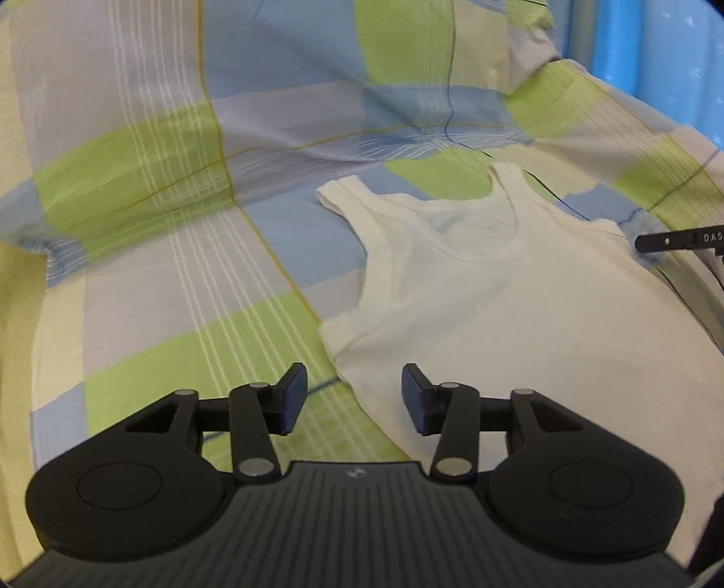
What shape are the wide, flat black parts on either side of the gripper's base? They are rounded, like discs.
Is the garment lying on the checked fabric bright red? No, the garment is white or cream.
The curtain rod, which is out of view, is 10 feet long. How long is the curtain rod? The curtain rod is 10 feet long.
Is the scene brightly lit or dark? Fairly bright, with soft light
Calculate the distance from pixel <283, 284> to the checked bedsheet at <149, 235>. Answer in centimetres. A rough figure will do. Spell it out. Fifteen centimetres.
